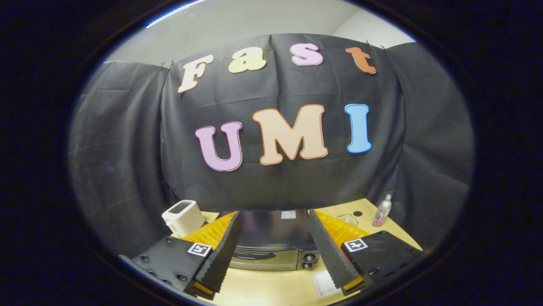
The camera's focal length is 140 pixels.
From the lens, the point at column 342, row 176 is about 72.3 cm away.
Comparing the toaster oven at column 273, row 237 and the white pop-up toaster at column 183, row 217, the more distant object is the white pop-up toaster.
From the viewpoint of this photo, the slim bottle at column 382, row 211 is 43.5 cm away.
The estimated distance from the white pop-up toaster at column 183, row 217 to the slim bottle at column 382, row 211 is 89.0 cm.
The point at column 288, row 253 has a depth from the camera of 26.2 cm.
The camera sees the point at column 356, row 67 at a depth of 56.7 cm.
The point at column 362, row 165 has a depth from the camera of 69.9 cm.
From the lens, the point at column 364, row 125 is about 64.5 cm away.
